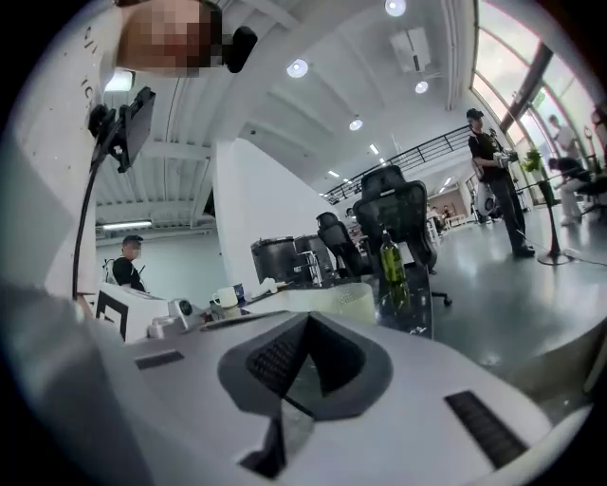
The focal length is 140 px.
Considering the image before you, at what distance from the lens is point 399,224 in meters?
0.873

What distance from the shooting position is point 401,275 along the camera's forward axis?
0.373 m

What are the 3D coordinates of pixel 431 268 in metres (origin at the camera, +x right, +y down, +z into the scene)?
(0.888, 0.189, 0.818)

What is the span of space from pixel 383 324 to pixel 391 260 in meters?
0.228

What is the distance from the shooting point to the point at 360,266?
1.465 m

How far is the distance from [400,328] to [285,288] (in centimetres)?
69.0

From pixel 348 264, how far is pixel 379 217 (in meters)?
0.752

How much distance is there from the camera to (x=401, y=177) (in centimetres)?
80.5

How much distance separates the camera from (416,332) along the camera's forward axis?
157 mm

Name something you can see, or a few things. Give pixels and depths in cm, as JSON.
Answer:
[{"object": "cup", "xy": [226, 298], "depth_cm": 60.5}]

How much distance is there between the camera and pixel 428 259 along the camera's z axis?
840 millimetres

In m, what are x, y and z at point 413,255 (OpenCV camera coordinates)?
(0.738, 0.099, 0.851)

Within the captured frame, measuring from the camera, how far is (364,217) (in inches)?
38.42

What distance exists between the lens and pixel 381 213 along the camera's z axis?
90.2 centimetres
